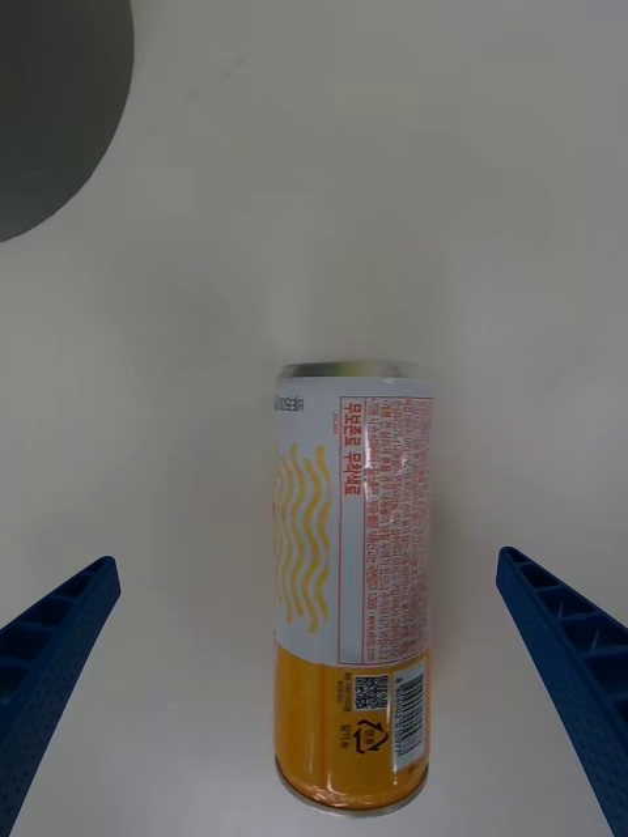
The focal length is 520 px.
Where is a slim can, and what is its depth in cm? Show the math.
Location: (347, 589)
Endpoints: (353, 362), (353, 811)
Apparent size = 811 - 362 = 449 px
Real size: about 13.1 cm
Distance = focal length * real size / apparent size = 520 * 13.1 / 449 = 15.2 cm
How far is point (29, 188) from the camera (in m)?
0.196
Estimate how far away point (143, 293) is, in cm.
20.9
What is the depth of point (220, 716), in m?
0.210
